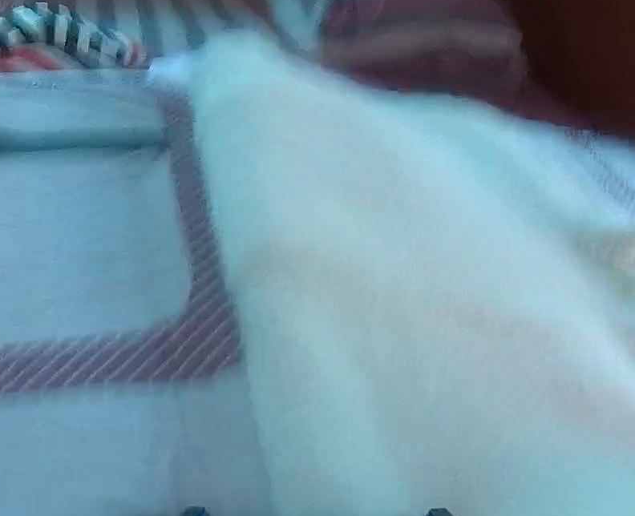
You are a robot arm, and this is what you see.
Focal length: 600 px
pixel 163,184 camera range (inches)	10.7
pixel 120,61 or pixel 632,76 farther away	pixel 632,76
pixel 183,414 observed depth (inches)	7.1
measured depth of pixel 258,311 (inches)	6.9
more distant of pixel 505,44 / pixel 170,433	pixel 505,44
